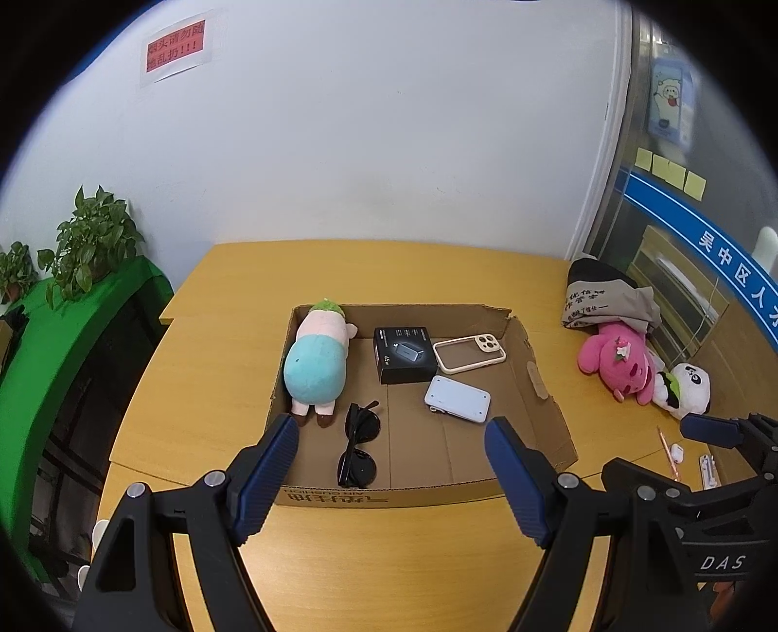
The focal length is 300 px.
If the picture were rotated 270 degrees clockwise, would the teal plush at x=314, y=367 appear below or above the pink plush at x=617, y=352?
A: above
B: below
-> B
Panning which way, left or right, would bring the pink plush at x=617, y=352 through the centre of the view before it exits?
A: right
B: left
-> A
